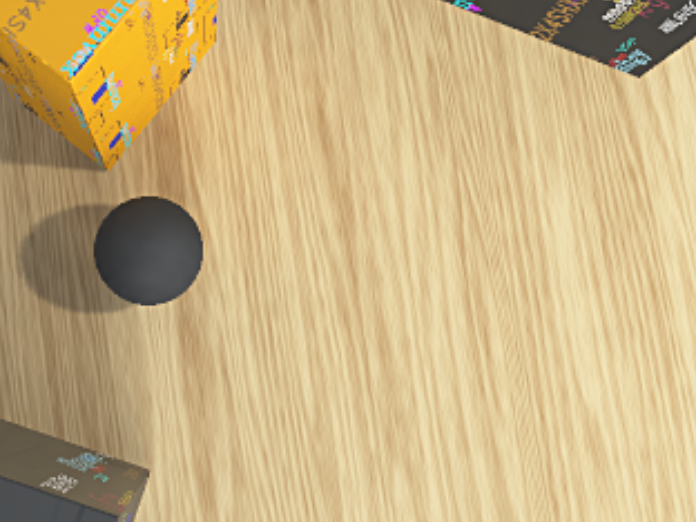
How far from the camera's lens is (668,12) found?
0.537 m

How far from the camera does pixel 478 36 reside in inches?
24.08

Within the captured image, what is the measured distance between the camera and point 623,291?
60.4 cm

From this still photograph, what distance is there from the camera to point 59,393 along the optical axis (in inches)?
21.85
